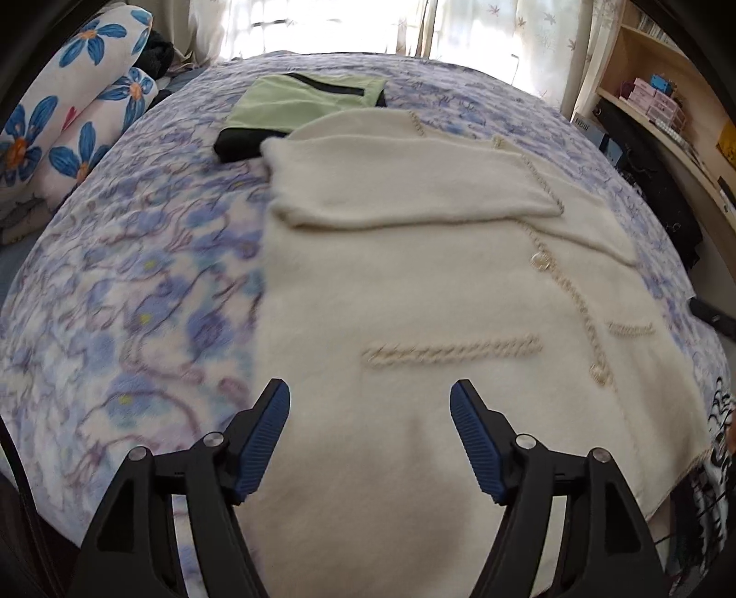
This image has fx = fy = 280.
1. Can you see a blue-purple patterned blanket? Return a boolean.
True
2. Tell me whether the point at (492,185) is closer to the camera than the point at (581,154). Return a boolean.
True
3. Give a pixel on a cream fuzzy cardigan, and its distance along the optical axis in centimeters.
(414,285), 23 cm
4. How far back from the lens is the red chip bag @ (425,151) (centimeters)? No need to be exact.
Not in the image.
